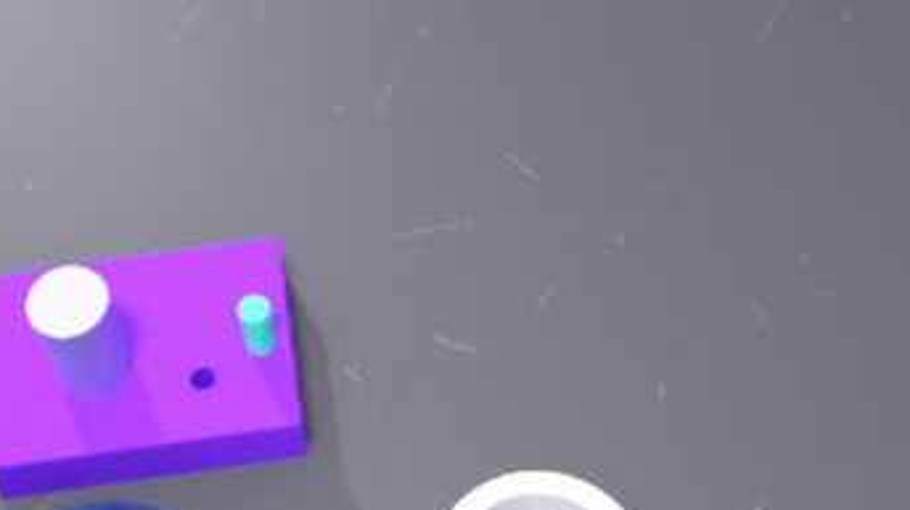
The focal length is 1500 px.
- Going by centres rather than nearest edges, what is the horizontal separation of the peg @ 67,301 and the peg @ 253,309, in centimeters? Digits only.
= 7.8
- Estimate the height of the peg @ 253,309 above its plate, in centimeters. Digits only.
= 3.2
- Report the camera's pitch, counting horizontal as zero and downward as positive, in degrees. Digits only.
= 58
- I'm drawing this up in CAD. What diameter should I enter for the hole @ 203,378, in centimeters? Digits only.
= 1.2
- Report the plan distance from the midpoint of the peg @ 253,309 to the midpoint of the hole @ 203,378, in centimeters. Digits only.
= 3.2
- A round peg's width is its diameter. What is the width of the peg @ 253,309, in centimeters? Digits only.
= 1.4
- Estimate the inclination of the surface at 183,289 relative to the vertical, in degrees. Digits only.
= 90
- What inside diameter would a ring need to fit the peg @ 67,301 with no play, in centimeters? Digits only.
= 3.5
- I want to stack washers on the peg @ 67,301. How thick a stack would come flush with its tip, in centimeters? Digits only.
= 6.1
